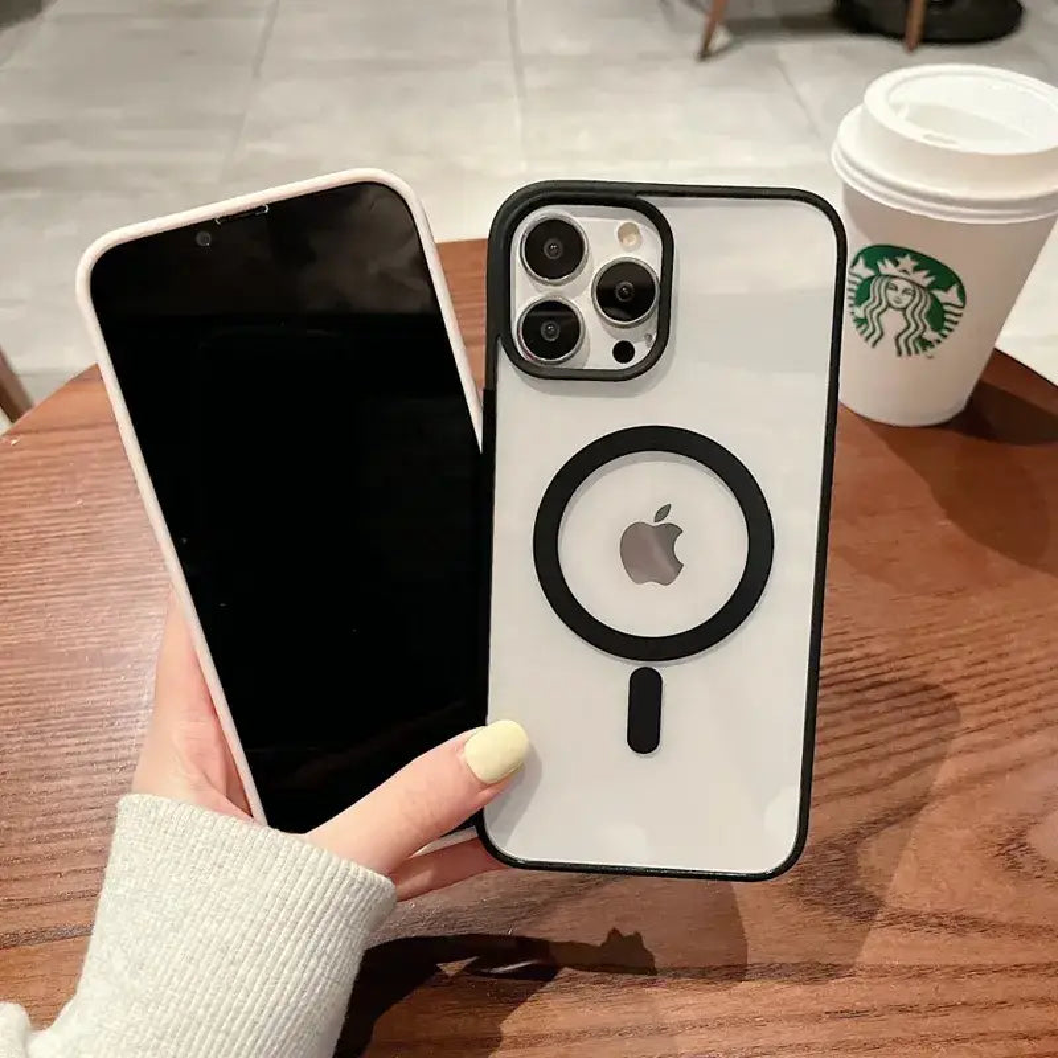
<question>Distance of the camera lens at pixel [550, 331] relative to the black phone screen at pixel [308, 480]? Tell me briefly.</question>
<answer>Around 2.8 inches, point to point.</answer>
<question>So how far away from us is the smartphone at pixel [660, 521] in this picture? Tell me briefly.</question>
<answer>It's roughly 15.4 inches from the lens.</answer>
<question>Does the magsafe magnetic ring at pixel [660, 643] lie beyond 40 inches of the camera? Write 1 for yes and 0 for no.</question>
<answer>0</answer>
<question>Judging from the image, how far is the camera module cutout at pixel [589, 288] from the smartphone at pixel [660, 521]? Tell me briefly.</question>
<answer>I get 2.3 inches.</answer>
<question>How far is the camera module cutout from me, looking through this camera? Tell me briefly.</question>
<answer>Around 15.0 inches.</answer>
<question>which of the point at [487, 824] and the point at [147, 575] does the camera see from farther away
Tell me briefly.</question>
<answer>The point at [147, 575] is the more distant one.</answer>
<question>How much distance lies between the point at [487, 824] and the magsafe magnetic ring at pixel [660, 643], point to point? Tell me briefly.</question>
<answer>About 2.4 inches apart.</answer>
